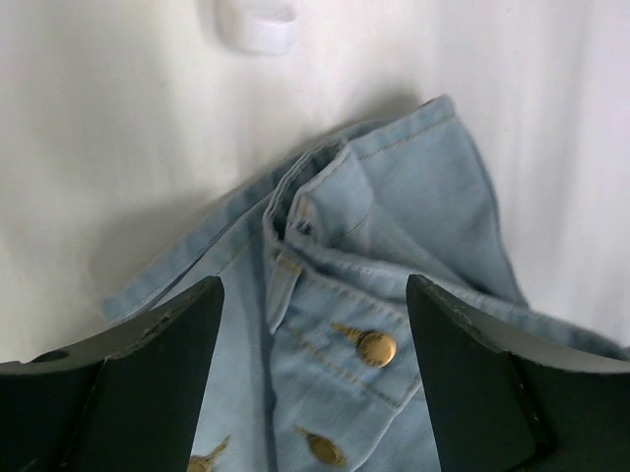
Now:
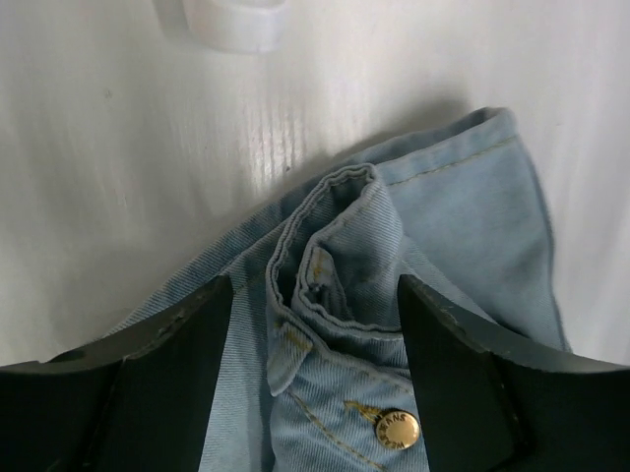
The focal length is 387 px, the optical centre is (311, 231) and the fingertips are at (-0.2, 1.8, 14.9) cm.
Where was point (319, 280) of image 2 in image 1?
[306, 219]
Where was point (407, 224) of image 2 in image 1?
[376, 193]
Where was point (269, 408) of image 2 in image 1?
[268, 345]
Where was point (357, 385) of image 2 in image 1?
[341, 306]
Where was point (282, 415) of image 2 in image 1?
[280, 347]
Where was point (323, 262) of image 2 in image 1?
[308, 206]
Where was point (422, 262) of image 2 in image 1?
[393, 227]
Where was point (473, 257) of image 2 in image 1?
[434, 222]
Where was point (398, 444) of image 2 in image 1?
[377, 362]
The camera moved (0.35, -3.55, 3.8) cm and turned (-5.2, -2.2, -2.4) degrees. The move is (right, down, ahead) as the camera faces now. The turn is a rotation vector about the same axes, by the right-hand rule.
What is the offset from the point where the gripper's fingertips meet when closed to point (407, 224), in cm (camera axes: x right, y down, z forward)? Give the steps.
In image 1: (376, 193)
Lens distortion: small
Corrected for the turn = (376, 193) rotated by (5.2, 2.2, 2.4) degrees = (395, 160)
Parallax in y = 160 - 224 = -64 px
Pixels from centre = 160 - 231 = -71 px
Depth = (focal length · move down - pixels from centre · move ahead) / parallax = (387 · (-3.55) - (-71) · 3.8) / (-64) = (-1373.85 - (-269.8)) / (-64) = -1104.05 / (-64) = 17.3 cm
Right of the camera = (x - centre x) · depth / focal length = (407 - 311) · 17.3 / 387 = 4.3 cm
Down from the camera = (y - centre y) · depth / focal length = (224 - 231) · 17.3 / 387 = -0.3 cm
Offset = (right, down, depth) - fingertips = (4.3, -0.3, 17.3) - (-0.2, 1.8, 14.9) = (4.5, -2.1, 2.4) cm
Between the fingers? no
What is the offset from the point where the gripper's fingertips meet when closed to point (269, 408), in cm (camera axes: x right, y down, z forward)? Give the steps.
In image 1: (268, 345)
Lens distortion: small
Corrected for the turn = (268, 345) rotated by (5.2, 2.2, 2.4) degrees = (280, 306)
Parallax in y = 306 - 408 = -102 px
Pixels from centre = 306 - 231 = 75 px
Depth = (focal length · move down - pixels from centre · move ahead) / parallax = (387 · (-3.55) - 75 · 3.8) / (-102) = (-1373.85 - 285) / (-102) = -1658.85 / (-102) = 16.3 cm
Right of the camera = (x - centre x) · depth / focal length = (269 - 311) · 16.3 / 387 = -1.8 cm
Down from the camera = (y - centre y) · depth / focal length = (408 - 231) · 16.3 / 387 = 7.5 cm
Offset = (right, down, depth) - fingertips = (-1.8, 7.5, 16.3) - (-0.2, 1.8, 14.9) = (-1.6, 5.7, 1.4) cm
Between the fingers? no
